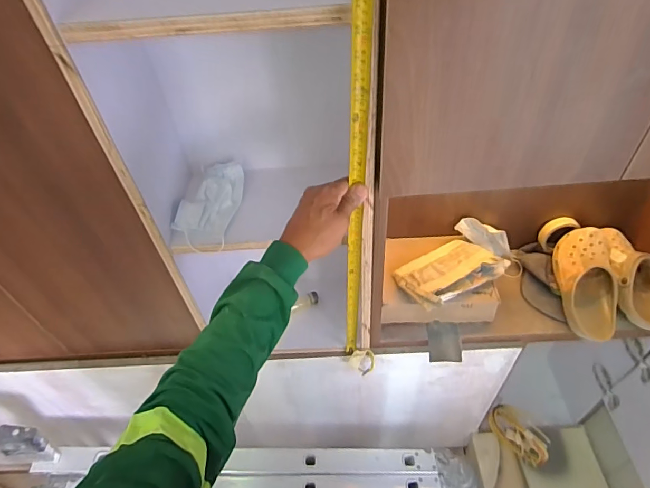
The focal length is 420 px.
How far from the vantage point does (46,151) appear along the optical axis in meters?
0.591

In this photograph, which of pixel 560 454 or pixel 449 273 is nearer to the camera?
pixel 449 273

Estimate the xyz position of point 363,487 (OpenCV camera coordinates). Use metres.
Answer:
(0.102, 0.652, 1.123)

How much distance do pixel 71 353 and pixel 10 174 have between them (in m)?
0.531

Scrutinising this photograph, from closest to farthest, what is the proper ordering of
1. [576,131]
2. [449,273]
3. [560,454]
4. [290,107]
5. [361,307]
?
[576,131]
[290,107]
[361,307]
[449,273]
[560,454]

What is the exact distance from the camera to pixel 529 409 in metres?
1.609

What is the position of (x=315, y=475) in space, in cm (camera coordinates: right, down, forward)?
(-2.6, 62.4, 113.4)

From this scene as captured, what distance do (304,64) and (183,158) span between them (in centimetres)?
28.9

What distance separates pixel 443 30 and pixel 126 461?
512 millimetres

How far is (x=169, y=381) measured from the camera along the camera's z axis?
47.5cm

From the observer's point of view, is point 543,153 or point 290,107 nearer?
point 543,153

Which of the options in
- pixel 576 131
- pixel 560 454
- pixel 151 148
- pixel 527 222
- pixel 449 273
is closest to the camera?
pixel 576 131

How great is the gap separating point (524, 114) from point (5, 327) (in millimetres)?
1120

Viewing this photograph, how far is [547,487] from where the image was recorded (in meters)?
1.350

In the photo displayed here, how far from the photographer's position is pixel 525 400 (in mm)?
1629

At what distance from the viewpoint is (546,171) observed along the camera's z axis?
1.915ft

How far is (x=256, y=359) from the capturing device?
1.719 ft

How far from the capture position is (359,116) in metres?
0.507

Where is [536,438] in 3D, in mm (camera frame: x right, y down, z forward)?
(604, 554, 1199)

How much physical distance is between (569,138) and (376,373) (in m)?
0.688

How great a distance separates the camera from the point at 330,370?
1020 mm

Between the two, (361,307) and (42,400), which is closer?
(361,307)
